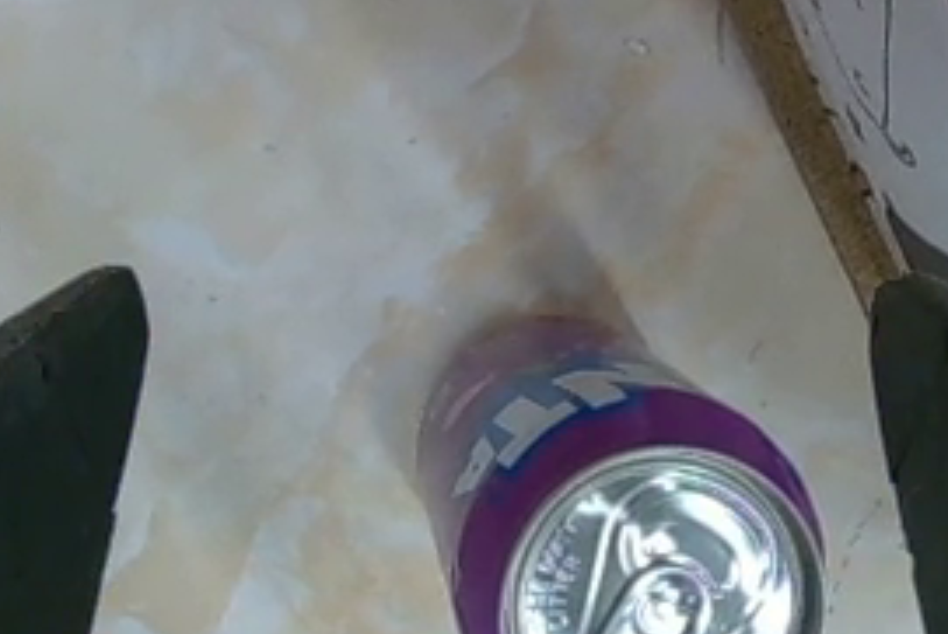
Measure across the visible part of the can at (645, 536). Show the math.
Actual span ≈ 6.1 cm
Edge pixels: (451, 586), (806, 495)
Span in the image = √((806 - 451)² + (586 - 495)²) = 366 px
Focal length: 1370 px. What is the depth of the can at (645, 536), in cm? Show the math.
Distance from the camera = focal length · actual span / span in the image = 1370 · 6.1 / 366 = 22.8 cm
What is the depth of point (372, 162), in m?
0.326
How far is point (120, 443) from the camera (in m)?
0.144
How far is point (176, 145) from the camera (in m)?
0.319
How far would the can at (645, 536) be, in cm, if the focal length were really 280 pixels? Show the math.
Distance from the camera = focal length · actual span / span in the image = 280 · 6.1 / 366 = 4.7 cm
